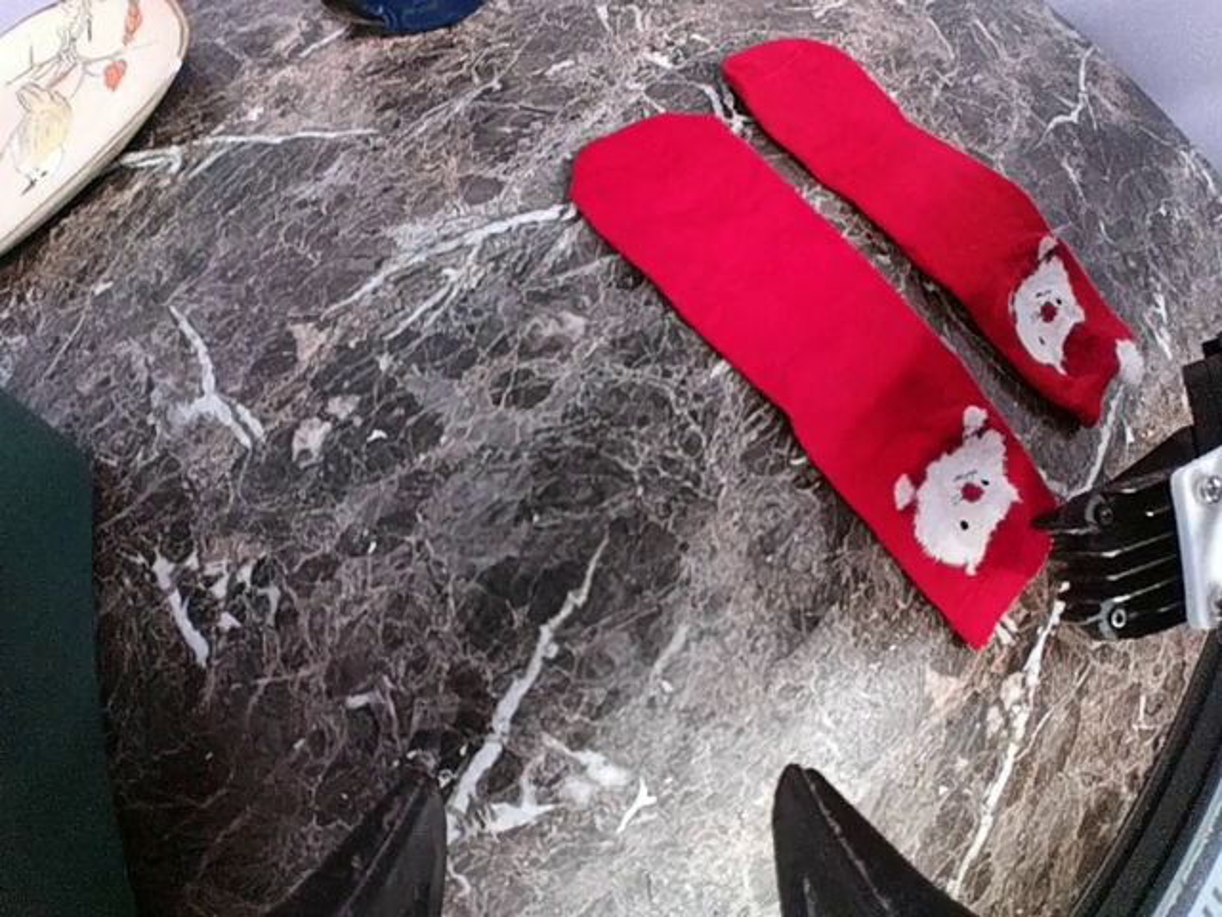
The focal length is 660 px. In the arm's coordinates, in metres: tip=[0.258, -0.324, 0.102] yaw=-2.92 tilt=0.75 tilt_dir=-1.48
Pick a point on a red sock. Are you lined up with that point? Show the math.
Red sock: pixel (969, 228)
Where the gripper would land if lowered vertically: (567, 742)
Offset right in the image ≈ 0.168 m
Offset up in the image ≈ 0.188 m
Image right, in the arm's axes = (cos(yaw), sin(yaw)) = (cos(-2.92), sin(-2.92)) = (-0.976, -0.220)
Image up, in the arm's axes = (-sin(yaw), cos(yaw)) = (0.220, -0.976)
Move = offset right · image right + offset up · image up = 0.168 · (-0.976, -0.220) + 0.188 · (0.220, -0.976) = (-0.123, -0.220) m
New position = tip + move = (0.258, -0.324) + (-0.123, -0.220) = (0.135, -0.544) m
Distance to move = √((-0.123)² + (-0.220)²) = 0.252 m
Lined up (within 0.02 m)? 0.252 ≥ 0.02, so no
